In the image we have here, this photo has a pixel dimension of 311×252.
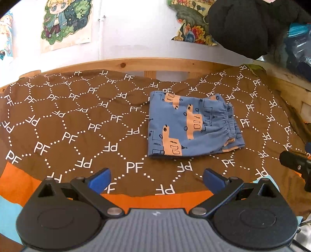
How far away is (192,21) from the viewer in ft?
1.716

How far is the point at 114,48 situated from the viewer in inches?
20.89

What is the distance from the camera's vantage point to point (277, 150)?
288mm

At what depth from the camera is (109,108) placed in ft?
1.394

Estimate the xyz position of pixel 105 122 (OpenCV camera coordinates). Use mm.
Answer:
(-140, -32, 373)

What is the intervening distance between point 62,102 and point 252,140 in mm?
532

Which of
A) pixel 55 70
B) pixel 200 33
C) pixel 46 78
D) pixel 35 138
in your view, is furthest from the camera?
pixel 200 33

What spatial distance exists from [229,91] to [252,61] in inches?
17.14

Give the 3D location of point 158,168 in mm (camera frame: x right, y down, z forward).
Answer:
(2, 68, 280)

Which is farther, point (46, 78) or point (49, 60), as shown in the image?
point (49, 60)

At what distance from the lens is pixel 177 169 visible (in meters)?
0.283

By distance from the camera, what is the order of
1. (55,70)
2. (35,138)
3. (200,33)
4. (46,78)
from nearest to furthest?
(35,138), (46,78), (55,70), (200,33)

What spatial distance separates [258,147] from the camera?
310 mm

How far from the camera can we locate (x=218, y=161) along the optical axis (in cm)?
30.0

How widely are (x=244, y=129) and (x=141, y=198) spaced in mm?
318

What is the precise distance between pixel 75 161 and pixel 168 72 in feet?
1.605

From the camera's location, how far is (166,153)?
0.280 meters

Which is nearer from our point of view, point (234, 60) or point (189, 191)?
point (189, 191)

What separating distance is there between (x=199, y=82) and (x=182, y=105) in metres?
0.242

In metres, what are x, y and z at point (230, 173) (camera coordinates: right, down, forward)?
(0.150, 0.081, 0.265)

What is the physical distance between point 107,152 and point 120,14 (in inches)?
23.14

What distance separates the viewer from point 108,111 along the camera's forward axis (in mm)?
413

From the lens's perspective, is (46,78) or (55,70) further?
(55,70)
